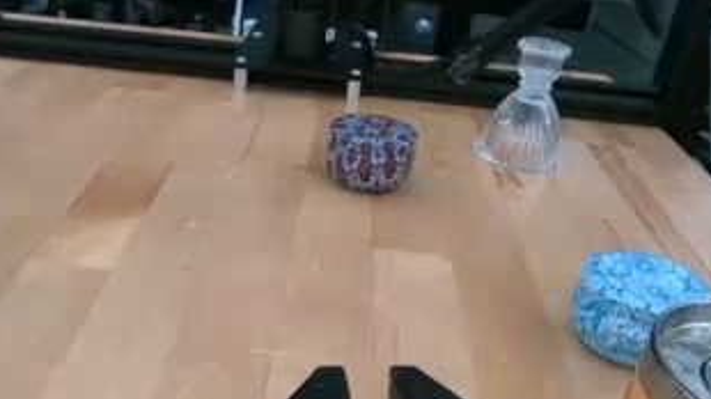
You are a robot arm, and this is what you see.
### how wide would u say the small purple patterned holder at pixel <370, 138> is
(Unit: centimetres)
Just about 6.0 centimetres.

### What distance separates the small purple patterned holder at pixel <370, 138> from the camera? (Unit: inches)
It's 20.0 inches away.

